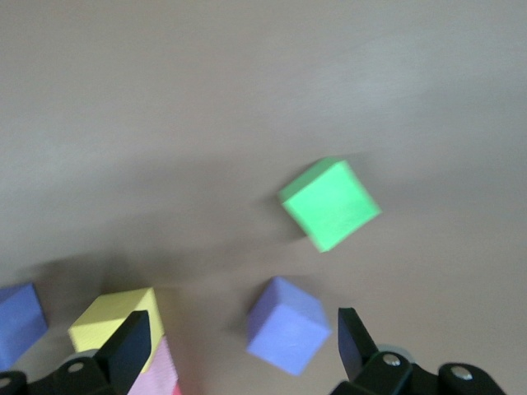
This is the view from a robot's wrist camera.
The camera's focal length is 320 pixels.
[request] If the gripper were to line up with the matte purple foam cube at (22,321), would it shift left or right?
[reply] Left, that's it.
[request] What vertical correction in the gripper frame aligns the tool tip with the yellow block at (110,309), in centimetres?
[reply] The up/down move of the end effector in its own frame that lines it up with the yellow block at (110,309) is 7.0cm down.
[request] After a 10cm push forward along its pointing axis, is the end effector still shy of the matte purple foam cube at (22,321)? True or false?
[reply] True.
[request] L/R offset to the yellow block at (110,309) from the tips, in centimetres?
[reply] 14.4cm to the left, approximately.
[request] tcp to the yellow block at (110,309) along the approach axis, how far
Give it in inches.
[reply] It's 6.0in.
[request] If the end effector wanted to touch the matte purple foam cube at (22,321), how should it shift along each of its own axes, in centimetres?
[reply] It's 24.0cm to the left, 8.7cm down and 15.8cm forward.
